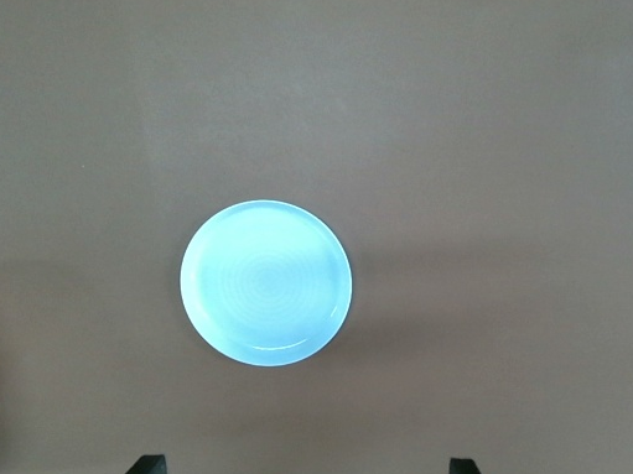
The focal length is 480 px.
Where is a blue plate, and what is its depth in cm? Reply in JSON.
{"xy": [265, 280], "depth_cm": 52.8}
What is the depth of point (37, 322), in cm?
53.6
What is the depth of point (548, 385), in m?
0.577
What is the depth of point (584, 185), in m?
0.520
